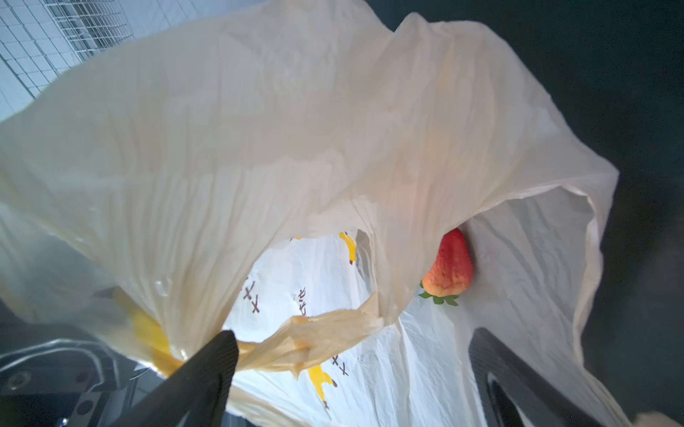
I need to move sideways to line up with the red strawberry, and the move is 101 mm right.
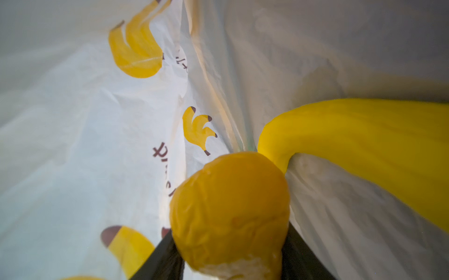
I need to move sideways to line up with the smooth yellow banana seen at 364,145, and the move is 60 mm right.
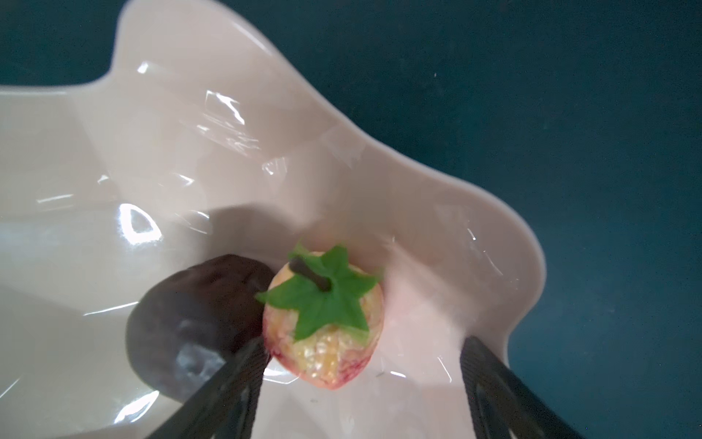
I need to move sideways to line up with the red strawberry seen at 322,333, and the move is 11 mm left.
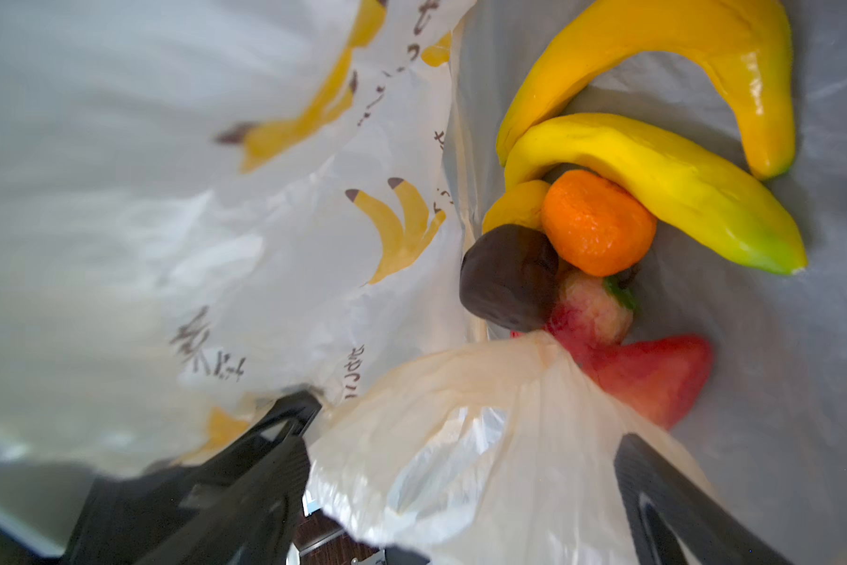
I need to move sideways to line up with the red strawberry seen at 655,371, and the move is 103 mm right.
